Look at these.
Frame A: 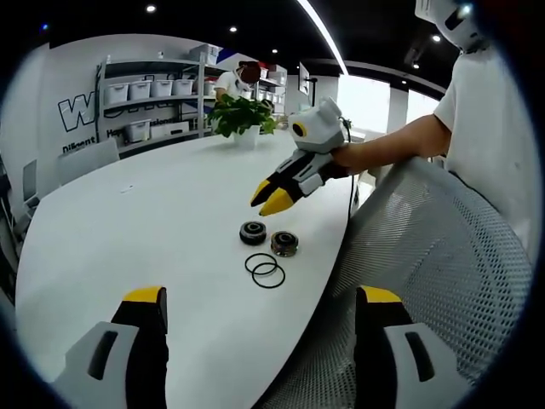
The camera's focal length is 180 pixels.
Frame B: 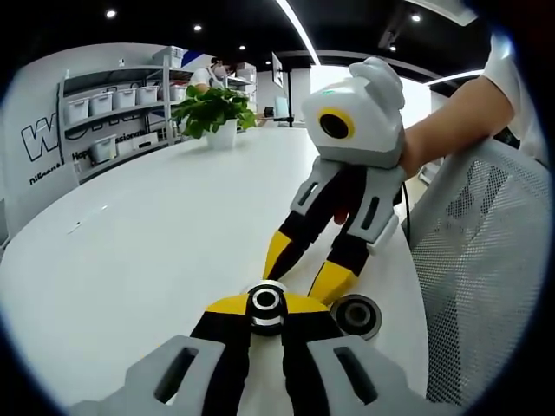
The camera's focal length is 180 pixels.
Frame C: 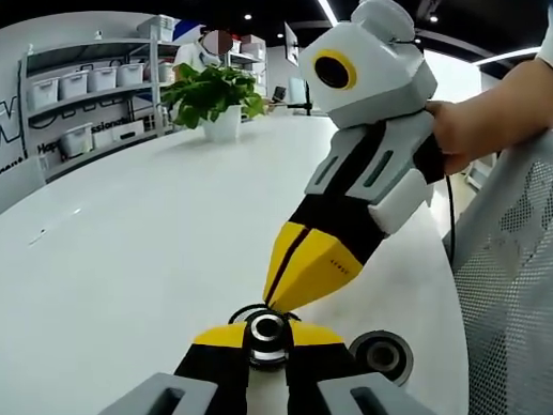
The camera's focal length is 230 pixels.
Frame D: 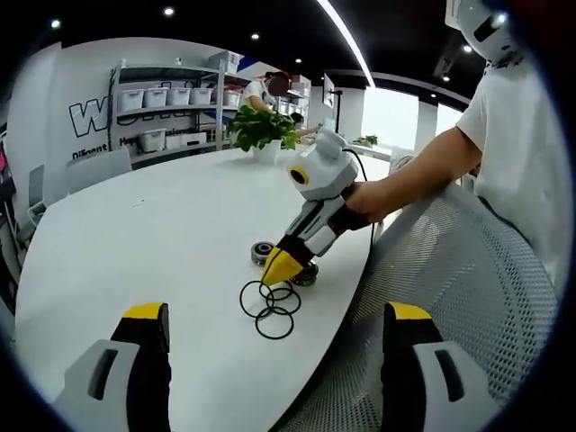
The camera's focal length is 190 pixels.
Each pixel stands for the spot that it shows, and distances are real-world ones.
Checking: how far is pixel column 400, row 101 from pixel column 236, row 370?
6417 mm
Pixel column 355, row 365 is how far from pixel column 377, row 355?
24 mm
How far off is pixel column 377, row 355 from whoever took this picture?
137 mm
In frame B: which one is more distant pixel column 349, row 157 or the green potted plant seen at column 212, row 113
the green potted plant seen at column 212, row 113
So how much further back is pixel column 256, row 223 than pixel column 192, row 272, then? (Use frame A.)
78 mm
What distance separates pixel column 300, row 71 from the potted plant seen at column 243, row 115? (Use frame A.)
1507 mm
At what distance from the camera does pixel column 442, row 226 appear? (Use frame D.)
191 mm
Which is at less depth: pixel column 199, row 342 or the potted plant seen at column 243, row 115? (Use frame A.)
pixel column 199, row 342
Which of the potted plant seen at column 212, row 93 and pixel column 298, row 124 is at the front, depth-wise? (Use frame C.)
the potted plant seen at column 212, row 93
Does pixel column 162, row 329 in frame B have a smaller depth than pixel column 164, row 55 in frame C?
yes
